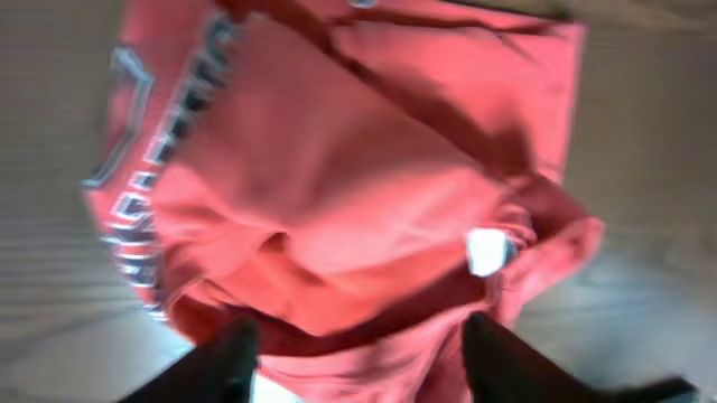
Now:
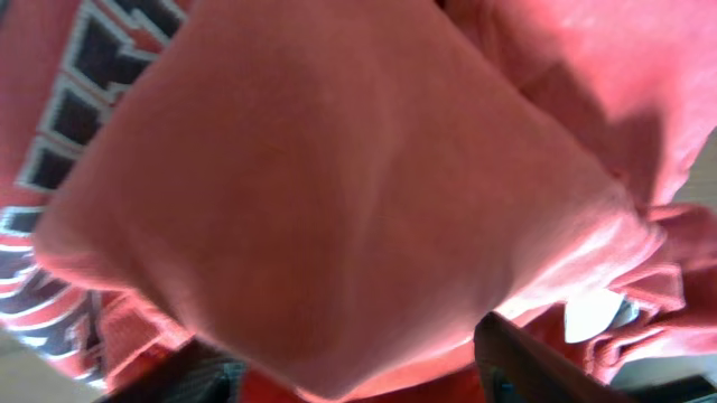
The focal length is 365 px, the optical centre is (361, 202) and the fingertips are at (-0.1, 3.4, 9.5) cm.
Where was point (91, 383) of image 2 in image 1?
[154, 313]
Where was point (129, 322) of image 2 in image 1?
[181, 267]
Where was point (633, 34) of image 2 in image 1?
[482, 80]
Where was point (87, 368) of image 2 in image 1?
[155, 302]
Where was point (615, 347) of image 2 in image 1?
[507, 273]
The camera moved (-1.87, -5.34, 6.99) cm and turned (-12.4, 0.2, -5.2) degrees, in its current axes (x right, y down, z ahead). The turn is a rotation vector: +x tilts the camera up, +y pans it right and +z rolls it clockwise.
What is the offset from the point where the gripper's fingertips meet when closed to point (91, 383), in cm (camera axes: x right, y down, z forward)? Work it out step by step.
Match in image 1: (154, 313)
Lens distortion: small
Without the rotation = (154, 313) rotated by (12.4, -0.2, 5.2) degrees = (154, 213)
Disparity in y = 213 − 383 = -170 px
Pixels from centre = 213 − 202 = 11 px
Depth = (focal length × move down − pixels from centre × move ahead) ÷ disparity = (365 × (-5.34) − 11 × 6.99) ÷ (-170) = (-1949.1 − 76.89) ÷ (-170) = -2025.99 ÷ (-170) = 11.9 cm
Right of the camera = (x − centre x) × depth ÷ focal length = (91 − 361) × 11.9 ÷ 365 = -8.8 cm
Down from the camera = (y − centre y) × depth ÷ focal length = (383 − 202) × 11.9 ÷ 365 = 5.9 cm
Offset = (right, down, depth) − fingertips = (-8.8, 5.9, 11.9) − (-0.1, 3.4, 9.5) = (-8.7, 2.5, 2.4) cm
Between the fingers? no
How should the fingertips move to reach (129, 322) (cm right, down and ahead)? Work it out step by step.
Match in image 1: (181, 267)
Lens distortion: small
Without the rotation = (181, 267) rotated by (12.4, -0.2, 5.2) degrees = (180, 171)
Disparity in y = 171 − 322 = -151 px
Pixels from centre = 171 − 202 = -31 px
Depth = (focal length × move down − pixels from centre × move ahead) ÷ disparity = (365 × (-5.34) − (-31) × 6.99) ÷ (-151) = (-1949.1 − (-216.69)) ÷ (-151) = -1732.41 ÷ (-151) = 11.5 cm
Right of the camera = (x − centre x) × depth ÷ focal length = (129 − 361) × 11.5 ÷ 365 = -7.3 cm
Down from the camera = (y − centre y) × depth ÷ focal length = (322 − 202) × 11.5 ÷ 365 = 3.8 cm
Offset = (right, down, depth) − fingertips = (-7.3, 3.8, 11.5) − (-0.1, 3.4, 9.5) = (-7.2, 0.4, 2.0) cm
Between the fingers? no
